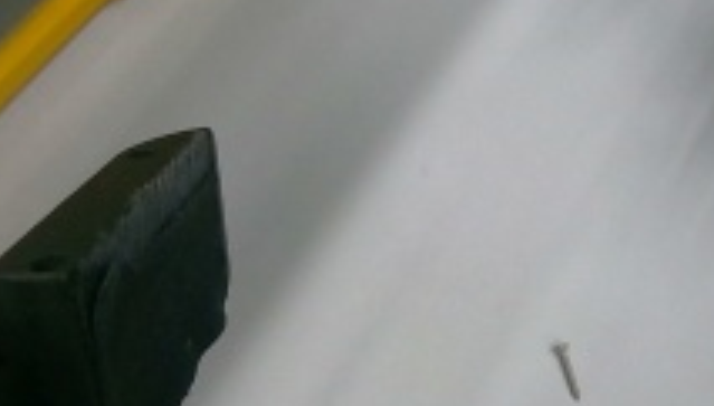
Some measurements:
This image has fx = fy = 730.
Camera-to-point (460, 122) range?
34.4 cm.

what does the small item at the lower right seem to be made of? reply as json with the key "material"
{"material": "metal"}

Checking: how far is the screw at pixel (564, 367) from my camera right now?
31.1 cm.

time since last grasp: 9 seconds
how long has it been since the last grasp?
9 seconds

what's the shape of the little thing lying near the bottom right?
thin and straight, with a wider head

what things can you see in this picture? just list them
a screw, a dark gripper finger, a pale surface, a yellow strip

